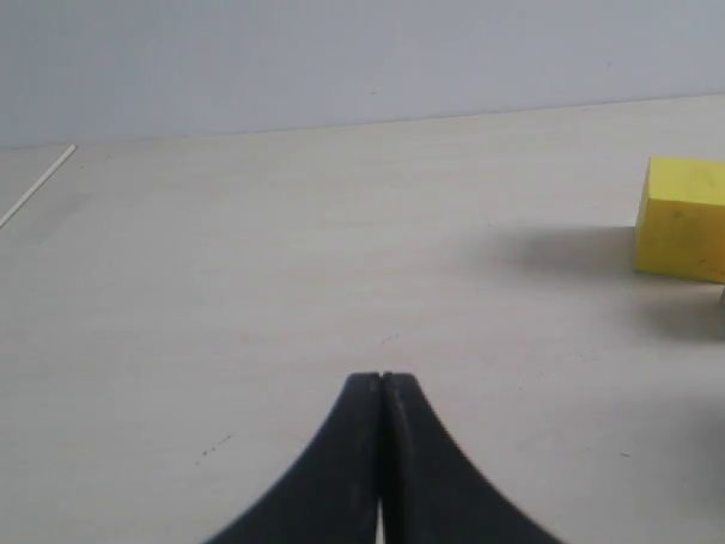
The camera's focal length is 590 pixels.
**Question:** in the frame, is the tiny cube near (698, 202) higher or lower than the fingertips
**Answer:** higher

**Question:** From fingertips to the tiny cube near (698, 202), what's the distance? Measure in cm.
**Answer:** 32.3 centimetres

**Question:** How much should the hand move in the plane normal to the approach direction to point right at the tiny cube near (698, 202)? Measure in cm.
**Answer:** 19.5 centimetres to the right, 2.4 centimetres down

